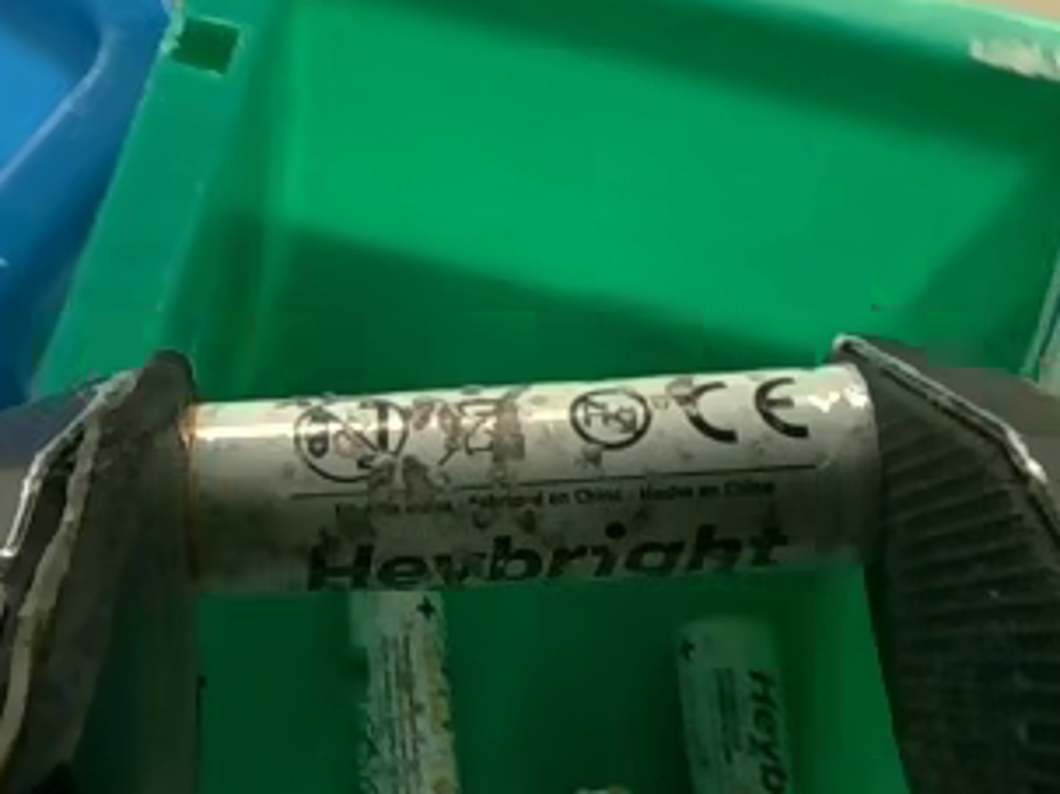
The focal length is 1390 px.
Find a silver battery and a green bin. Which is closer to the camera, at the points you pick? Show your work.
Silver battery: pixel (523, 477), depth ≈ 9.3 cm
Green bin: pixel (648, 117), depth ≈ 17.5 cm
Comparison: 9.3 < 17.5
Closer: silver battery
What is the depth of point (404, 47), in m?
0.177
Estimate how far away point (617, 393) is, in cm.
9.5
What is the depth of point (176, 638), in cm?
8.6
